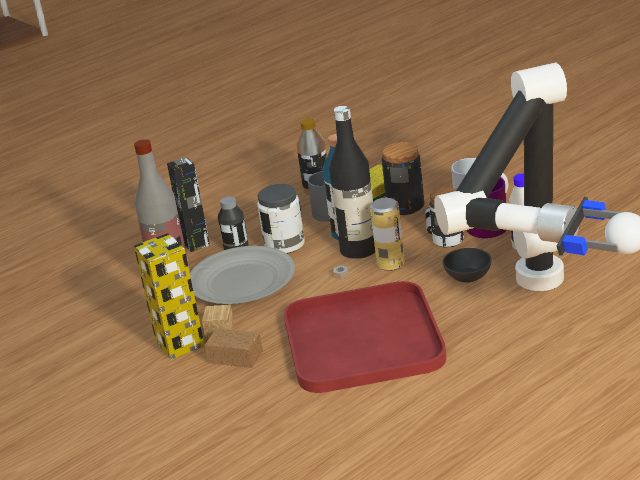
Q: With the ball at pixel [624, 232] as zero, what's the depth of the bottle at pixel [232, 224]? Measure in meters. Answer in a sentence.
A: The bottle at pixel [232, 224] is farther by 0.64 m.
Q: From the camera's viewpoint, is the surface at [354, 322] closer in than the surface at [466, 81]?
A: yes
Q: Roughly how far is the bottle at pixel [232, 224] from the ball at pixel [624, 232] in the actual scene? Measure in meters. Answer in a sentence.
A: It comes to 0.89 m.
Q: what depth is the can at pixel [387, 234] at
Measure in meters. Answer in a sentence.
A: The camera is 2.26 m from the can at pixel [387, 234].
Q: Which is closer to where the photo was taken from, the surface at [293, 350] or the jar at pixel [403, 176]? Answer in a sentence.
A: The nearer one is the surface at [293, 350].
Q: Is the surface at [68, 343] nearer to the point the photo was taken from than the surface at [290, 443]?
A: no
Q: Depth reading at the surface at [233, 239]? Measure in meters. Answer in a sentence.
A: I'd say 2.42 m.
Q: How far does the camera sit from the surface at [466, 294]? Measure in meters. Tell me briefly.
A: Approximately 2.20 m.
